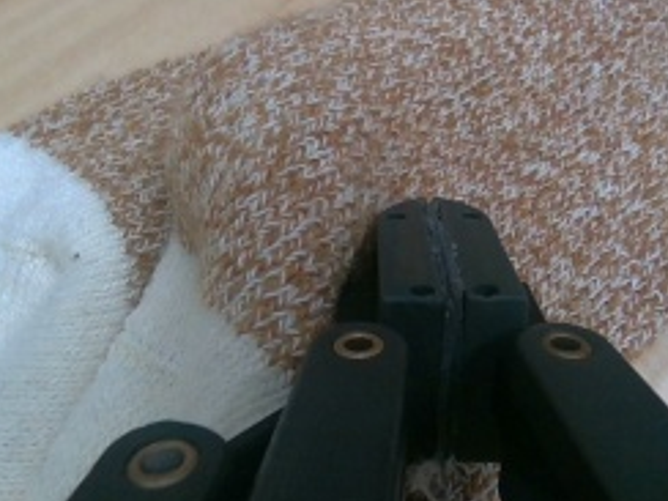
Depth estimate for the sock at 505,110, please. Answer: 5.0 inches
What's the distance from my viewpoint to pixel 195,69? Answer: 5.3 inches
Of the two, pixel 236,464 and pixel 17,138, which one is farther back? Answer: pixel 17,138
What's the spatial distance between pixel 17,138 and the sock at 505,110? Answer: 4.1 inches
